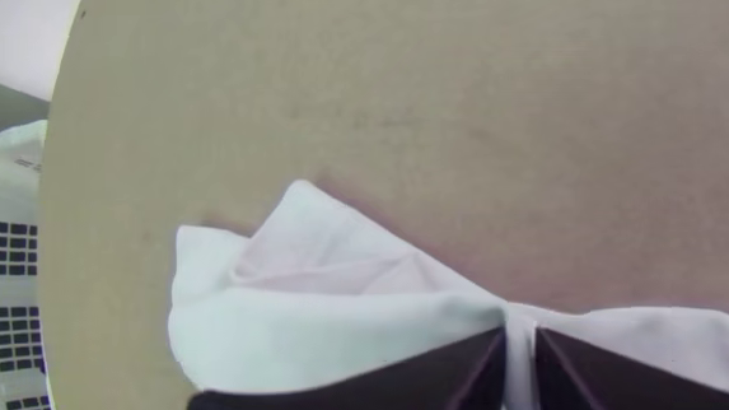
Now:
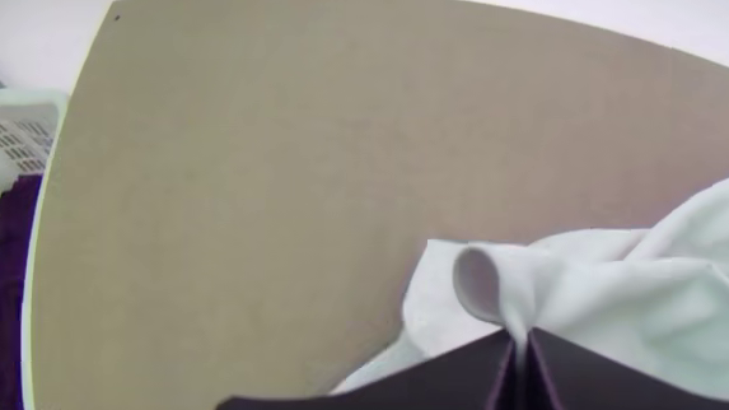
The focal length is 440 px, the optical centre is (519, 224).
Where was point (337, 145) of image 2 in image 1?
[357, 172]
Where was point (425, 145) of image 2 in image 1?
[554, 156]
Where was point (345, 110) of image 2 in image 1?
[369, 89]
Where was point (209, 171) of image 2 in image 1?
[166, 235]
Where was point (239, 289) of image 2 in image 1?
out of view
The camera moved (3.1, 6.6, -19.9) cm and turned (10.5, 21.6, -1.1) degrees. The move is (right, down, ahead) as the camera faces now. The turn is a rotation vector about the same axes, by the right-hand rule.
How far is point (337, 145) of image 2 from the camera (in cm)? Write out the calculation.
Same point in image 1: (357, 172)
Lens distortion: too large to triangulate
Estimated depth ≈ 31.8 cm
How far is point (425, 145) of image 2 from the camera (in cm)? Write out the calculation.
Same point in image 1: (554, 156)
Lens distortion: small
Without the rotation = (554, 156) rotated by (-10.5, -21.6, 1.1) degrees = (385, 236)
Disparity in y = 236 - 145 = 91 px
Pixels from centre = 236 - 224 = 12 px
Depth = (focal length · move down - pixels from centre · move ahead) / disparity = (440 · 6.6 - 12 · (-19.9)) / 91 = (2904 - (-238.8)) / 91 = 3142.8 / 91 = 34.5 cm
